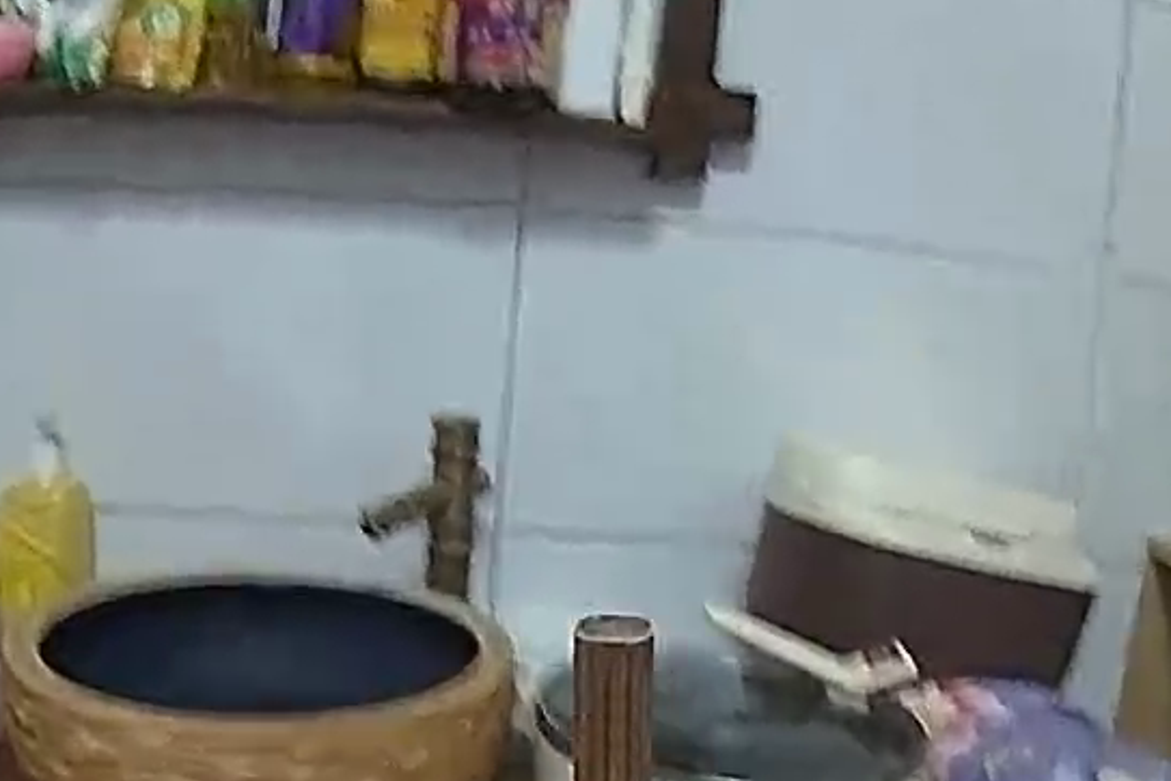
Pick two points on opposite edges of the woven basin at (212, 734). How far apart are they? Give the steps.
Actual span ≈ 34.2 cm
Opposite edges: (6, 718), (498, 760)
Span in pixels = √((498 - 6)² + (760 - 718)²) = 494 px
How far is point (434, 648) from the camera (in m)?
1.053
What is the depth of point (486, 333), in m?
1.189
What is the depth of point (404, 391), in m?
1.189
